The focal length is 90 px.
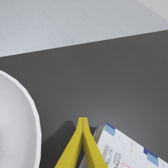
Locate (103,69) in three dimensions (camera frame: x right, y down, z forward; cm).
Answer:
(4.2, -3.2, 20.0)

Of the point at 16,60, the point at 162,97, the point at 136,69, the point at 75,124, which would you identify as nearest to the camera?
the point at 75,124

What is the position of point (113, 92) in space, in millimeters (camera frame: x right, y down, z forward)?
(55, 17, 173)

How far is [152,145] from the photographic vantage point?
0.138 meters

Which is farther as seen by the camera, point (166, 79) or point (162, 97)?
point (166, 79)

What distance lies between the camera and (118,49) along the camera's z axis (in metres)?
0.256

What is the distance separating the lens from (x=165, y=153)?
0.137m

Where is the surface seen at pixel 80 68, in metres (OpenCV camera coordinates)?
(-0.006, -0.031, 0.185)

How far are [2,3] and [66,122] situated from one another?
2.133 meters

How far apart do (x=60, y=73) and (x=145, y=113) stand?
171mm

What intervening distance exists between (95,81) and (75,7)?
2.343 meters

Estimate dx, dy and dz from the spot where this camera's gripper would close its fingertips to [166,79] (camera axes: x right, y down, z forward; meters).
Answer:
(0.214, -0.059, 0.123)

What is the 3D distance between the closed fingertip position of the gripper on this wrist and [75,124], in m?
0.021

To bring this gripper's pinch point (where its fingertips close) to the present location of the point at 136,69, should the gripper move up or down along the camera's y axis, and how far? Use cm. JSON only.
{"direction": "up", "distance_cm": 8.6}

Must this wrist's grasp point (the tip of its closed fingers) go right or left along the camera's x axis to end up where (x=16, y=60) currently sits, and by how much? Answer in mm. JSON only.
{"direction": "left", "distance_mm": 117}

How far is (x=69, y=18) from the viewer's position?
5.244 ft

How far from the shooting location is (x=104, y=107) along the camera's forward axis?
0.153 meters

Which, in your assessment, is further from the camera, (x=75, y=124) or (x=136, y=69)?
(x=136, y=69)

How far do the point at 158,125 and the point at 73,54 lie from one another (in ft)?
0.692

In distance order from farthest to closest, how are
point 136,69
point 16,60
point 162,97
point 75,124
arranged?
point 136,69 > point 162,97 > point 16,60 > point 75,124

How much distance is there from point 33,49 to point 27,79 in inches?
42.03

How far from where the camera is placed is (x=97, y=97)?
0.160 metres

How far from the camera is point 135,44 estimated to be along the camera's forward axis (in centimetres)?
29.7

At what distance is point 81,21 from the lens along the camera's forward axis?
5.423 feet

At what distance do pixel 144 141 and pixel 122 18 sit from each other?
280.8 cm

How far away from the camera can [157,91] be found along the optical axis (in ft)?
0.671
